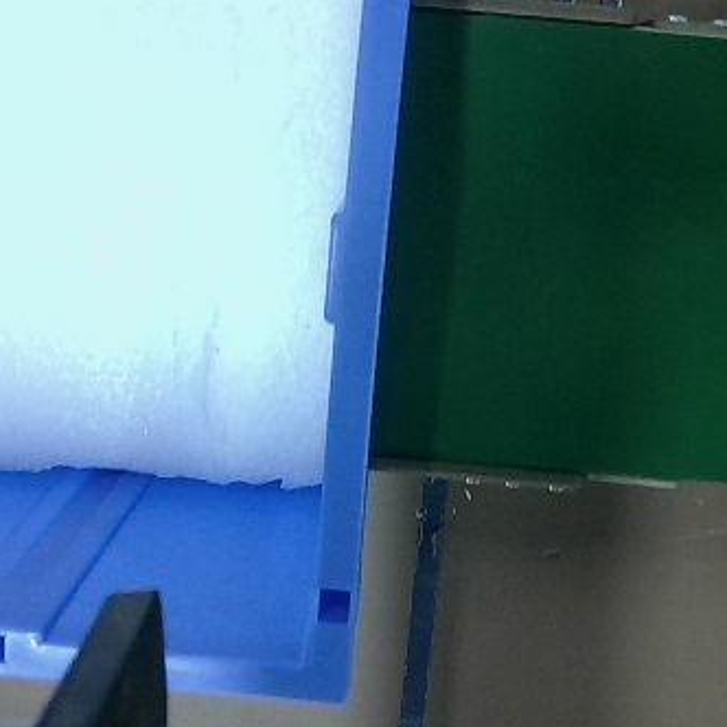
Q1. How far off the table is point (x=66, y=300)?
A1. Around 0.028 m.

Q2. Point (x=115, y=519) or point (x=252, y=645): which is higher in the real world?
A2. Point (x=252, y=645).

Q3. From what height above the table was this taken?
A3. Around 0.398 m.

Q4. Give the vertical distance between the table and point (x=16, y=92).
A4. Around 0.025 m.

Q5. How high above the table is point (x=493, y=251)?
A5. Around 0.057 m.

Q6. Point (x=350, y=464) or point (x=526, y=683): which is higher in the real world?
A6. Point (x=350, y=464).

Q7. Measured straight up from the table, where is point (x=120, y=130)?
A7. Around 0.026 m.

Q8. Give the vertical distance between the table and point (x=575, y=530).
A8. Around 0.000 m.

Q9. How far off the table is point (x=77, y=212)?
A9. Around 0.027 m.

